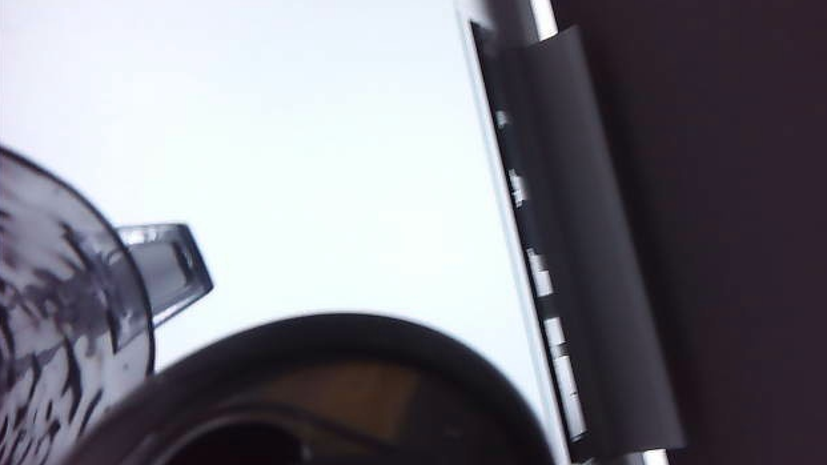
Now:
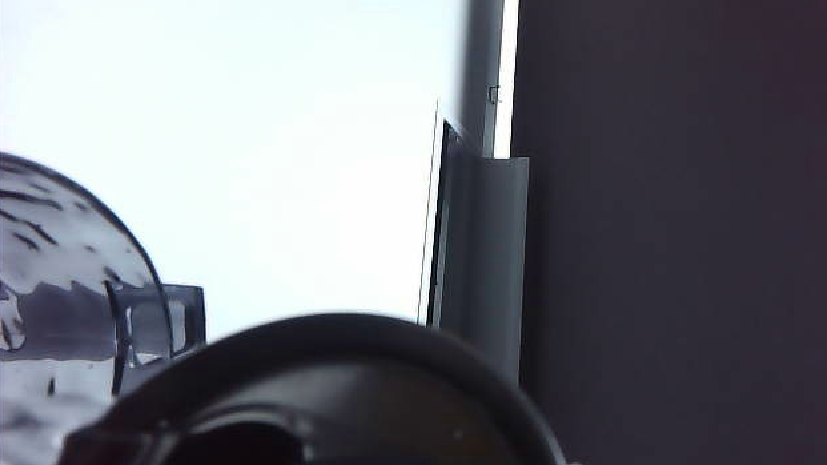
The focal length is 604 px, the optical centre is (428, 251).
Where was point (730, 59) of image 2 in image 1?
out of view
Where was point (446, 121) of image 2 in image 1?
[473, 21]
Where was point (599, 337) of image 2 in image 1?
[714, 183]
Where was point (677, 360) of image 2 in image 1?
[810, 176]
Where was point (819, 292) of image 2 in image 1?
out of view
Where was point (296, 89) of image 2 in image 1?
[290, 37]
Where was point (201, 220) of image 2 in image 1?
[235, 190]
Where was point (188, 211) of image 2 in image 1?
[218, 184]
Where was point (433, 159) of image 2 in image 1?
[470, 64]
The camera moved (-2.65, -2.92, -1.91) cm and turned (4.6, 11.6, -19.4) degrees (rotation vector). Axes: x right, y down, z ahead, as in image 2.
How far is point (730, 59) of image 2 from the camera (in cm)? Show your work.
In image 1: out of view, so can't triangulate
Depth ≈ 55.4 cm
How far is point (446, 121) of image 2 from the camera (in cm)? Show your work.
In image 1: (473, 21)
Lens distortion: small
With the camera's turn undone = (473, 21) rotated by (-4.6, -11.6, 19.4) degrees = (417, 82)
Parallax in y = 82 − 121 = -39 px
Pixels from centre = 82 − 251 = -169 px
Depth = (focal length × move down − pixels from centre × move ahead) ÷ parallax = (604 × (-2.92) − (-169) × (-1.91)) ÷ (-39) = (-1763.68 − 322.79) ÷ (-39) = -2086.47 ÷ (-39) = 53.5 cm
